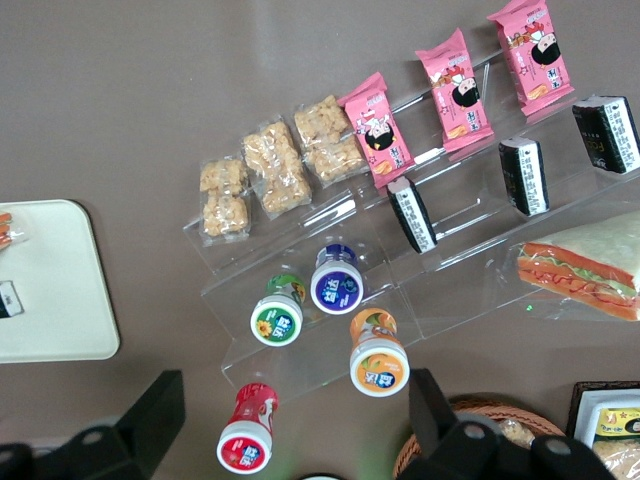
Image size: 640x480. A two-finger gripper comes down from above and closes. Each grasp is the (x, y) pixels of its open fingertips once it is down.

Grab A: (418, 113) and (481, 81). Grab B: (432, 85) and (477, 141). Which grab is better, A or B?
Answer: A

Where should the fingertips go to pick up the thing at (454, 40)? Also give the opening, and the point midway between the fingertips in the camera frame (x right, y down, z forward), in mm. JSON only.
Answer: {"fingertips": [[417, 113], [487, 93]], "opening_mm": 85, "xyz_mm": [155, -166, 465]}

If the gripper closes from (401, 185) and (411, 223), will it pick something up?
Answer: No

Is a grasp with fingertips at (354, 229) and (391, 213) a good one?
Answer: No

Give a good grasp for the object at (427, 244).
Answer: [[388, 222], [431, 204]]

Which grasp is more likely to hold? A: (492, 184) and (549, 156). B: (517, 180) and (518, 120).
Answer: A

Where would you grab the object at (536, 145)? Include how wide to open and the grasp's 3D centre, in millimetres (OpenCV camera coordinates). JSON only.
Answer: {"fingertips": [[510, 215], [534, 135]], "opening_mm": 90, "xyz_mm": [220, -71, 427]}

